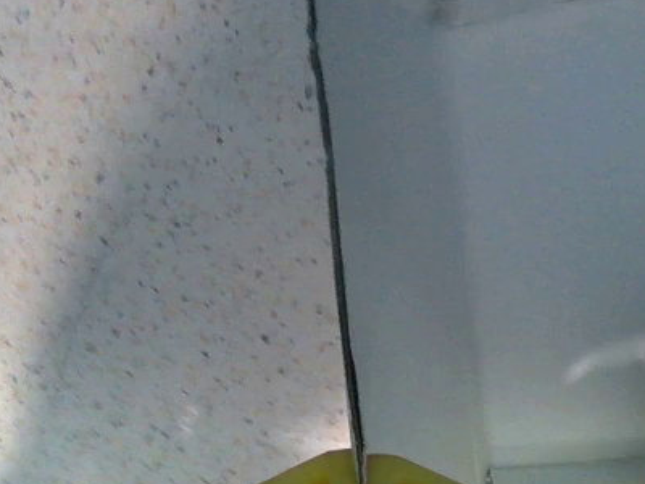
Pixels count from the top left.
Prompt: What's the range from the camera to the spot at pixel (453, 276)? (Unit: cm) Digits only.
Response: 25.7

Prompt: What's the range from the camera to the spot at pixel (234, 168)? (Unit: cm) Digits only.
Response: 26.1

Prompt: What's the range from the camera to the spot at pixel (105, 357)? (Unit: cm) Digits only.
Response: 28.4

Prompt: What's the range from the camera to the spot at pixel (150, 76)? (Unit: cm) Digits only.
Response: 25.8

